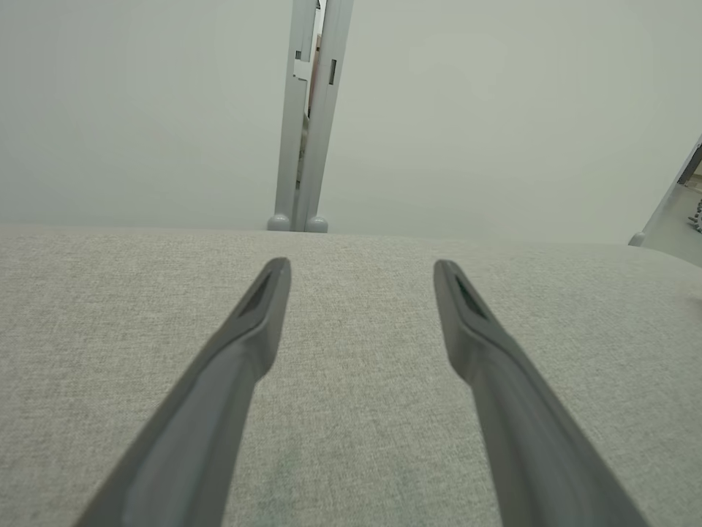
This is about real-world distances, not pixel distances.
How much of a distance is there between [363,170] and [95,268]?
0.476 m

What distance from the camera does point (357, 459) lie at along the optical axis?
0.492ft

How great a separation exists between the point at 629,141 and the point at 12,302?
105.2cm

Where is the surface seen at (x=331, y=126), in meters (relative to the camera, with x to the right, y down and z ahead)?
(-0.031, -0.222, 0.572)

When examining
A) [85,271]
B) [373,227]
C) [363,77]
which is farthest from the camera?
[373,227]

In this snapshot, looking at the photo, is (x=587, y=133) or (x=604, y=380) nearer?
(x=604, y=380)

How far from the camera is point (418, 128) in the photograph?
615 mm

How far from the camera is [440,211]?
2.389 feet

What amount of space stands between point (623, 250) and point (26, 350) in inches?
24.13

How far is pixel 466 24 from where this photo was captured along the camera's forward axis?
21.35 inches

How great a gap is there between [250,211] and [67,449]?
0.514 m

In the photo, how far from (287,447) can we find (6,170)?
0.593 meters

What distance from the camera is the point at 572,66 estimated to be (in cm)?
63.8

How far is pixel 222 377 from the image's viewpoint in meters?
0.068

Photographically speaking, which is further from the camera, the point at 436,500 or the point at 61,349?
the point at 61,349

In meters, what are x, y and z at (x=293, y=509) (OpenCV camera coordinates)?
(-0.021, 0.089, 0.130)

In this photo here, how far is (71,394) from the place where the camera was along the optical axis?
148mm

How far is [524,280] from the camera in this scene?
1.055ft

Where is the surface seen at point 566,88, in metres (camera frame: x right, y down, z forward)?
(0.409, -0.331, 0.659)

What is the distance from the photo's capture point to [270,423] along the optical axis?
0.511 ft

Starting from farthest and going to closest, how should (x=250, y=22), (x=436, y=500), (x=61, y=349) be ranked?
(x=250, y=22) > (x=61, y=349) > (x=436, y=500)

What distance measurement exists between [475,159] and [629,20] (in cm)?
37.1

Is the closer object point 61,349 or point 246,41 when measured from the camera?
point 61,349
